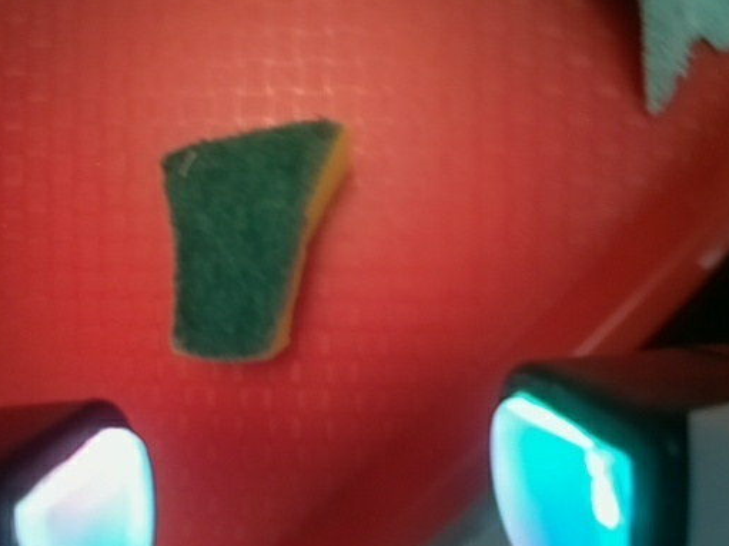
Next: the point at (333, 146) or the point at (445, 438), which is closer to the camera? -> the point at (333, 146)
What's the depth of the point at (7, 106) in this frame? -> around 5.1in
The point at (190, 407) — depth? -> around 5.3in
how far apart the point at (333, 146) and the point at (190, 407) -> around 3.4in
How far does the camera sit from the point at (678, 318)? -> around 4.7in
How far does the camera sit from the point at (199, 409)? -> around 5.3in
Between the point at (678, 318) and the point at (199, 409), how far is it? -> around 5.2in
